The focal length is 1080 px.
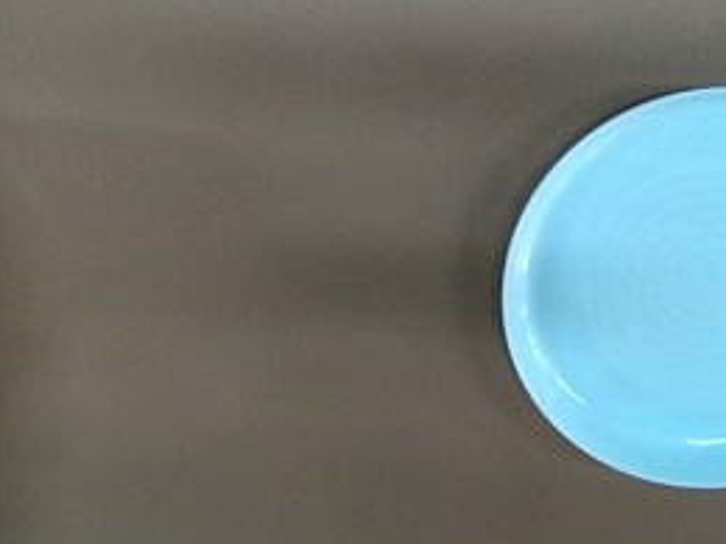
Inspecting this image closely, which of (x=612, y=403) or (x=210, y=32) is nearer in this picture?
(x=210, y=32)

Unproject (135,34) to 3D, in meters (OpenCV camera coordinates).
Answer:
(-0.098, -0.103, 0.465)

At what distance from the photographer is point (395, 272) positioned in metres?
0.491

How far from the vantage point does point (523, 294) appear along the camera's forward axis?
18.82 inches

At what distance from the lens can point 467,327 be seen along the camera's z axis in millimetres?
497

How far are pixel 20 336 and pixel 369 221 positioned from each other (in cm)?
17.7

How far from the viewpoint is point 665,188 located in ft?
1.509

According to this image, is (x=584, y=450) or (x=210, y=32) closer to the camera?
(x=210, y=32)

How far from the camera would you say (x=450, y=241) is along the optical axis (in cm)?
48.4

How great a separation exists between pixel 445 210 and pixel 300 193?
6.5 centimetres

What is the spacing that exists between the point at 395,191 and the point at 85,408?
0.186 metres

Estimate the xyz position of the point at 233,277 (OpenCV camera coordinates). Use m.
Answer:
(-0.059, 0.002, 0.499)

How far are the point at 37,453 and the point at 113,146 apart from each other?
6.39 inches

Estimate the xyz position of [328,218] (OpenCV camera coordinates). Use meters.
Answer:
(-0.015, -0.024, 0.486)

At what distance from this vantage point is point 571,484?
1.701ft

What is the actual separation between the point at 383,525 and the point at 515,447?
7.6 cm

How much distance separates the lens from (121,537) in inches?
21.74

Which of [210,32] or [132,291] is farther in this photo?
[132,291]

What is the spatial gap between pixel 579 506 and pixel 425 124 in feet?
0.656

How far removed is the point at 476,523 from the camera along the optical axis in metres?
0.530

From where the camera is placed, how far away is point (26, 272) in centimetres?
50.8
